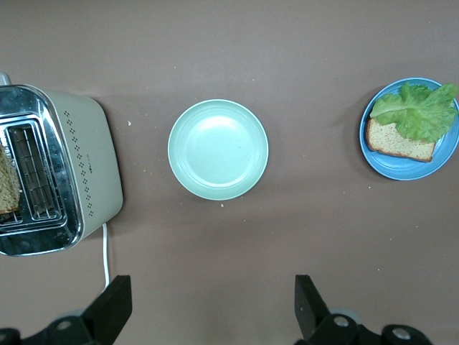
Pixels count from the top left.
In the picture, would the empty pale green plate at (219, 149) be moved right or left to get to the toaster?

left

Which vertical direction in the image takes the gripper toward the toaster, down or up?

up

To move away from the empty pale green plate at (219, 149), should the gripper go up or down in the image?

down

